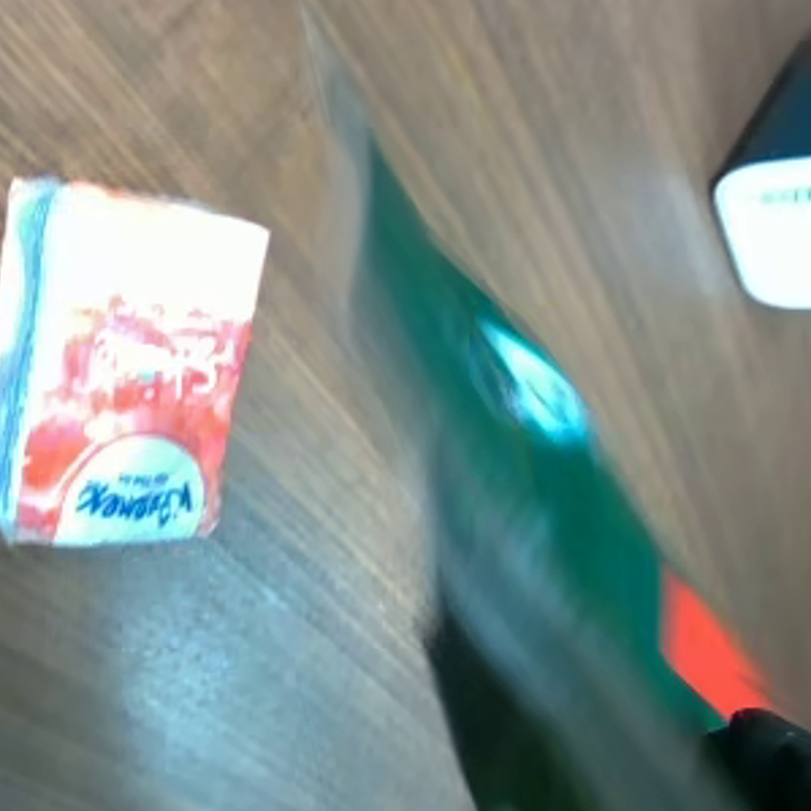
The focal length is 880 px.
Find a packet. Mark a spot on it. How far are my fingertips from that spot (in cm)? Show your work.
Where the fingertips would meet: at (289, 756), depth ≈ 9.5 cm
Packet: at (128, 269), depth ≈ 17.9 cm
Forward = object depth − fingertip depth = 17.9 − 9.5 = 8.4 cm
Right of the fingertips ≈ -3.4 cm
Down from the fingertips ≈ -6.9 cm
Distance = √(forward² + right² + down²) = √(8.4² + (-3.4)² + (-6.9)²) = 11.4 cm
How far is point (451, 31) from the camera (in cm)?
25.4
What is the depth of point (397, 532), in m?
0.295
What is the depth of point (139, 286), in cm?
18.2
